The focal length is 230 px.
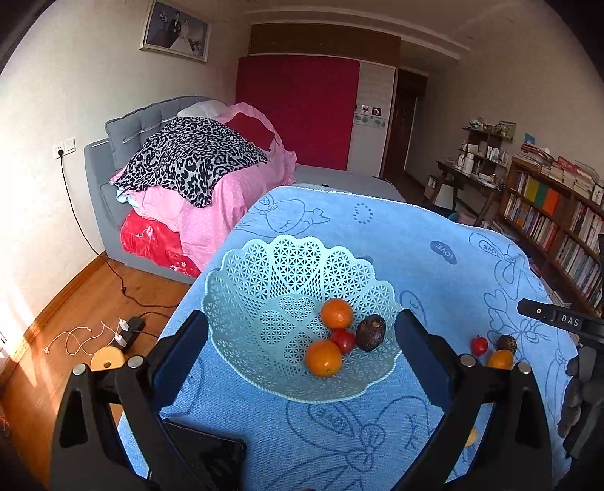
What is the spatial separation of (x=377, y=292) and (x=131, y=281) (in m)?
1.529

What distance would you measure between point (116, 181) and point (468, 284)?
66.76 inches

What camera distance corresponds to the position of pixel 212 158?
40.41 inches

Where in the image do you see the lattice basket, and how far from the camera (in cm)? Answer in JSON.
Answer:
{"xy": [264, 272], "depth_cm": 29.5}

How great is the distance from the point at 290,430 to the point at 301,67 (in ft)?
12.232

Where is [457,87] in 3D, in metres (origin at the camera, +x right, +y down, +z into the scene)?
(2.561, -2.592, 2.434)

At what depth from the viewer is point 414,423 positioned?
16.3 centimetres

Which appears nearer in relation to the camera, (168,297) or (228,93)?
(168,297)

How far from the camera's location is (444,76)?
9.224 feet

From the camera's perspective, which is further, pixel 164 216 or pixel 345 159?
pixel 345 159

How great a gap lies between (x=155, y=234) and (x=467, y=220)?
9.085 ft

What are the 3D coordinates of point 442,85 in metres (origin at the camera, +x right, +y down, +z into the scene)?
(2.667, -3.020, 2.923)

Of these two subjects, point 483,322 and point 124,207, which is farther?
point 124,207

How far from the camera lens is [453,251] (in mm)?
451

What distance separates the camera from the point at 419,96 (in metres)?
4.016

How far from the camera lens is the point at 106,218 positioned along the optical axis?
1.143m

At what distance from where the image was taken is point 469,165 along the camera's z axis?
201.2 cm

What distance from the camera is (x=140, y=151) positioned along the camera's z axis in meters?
1.155
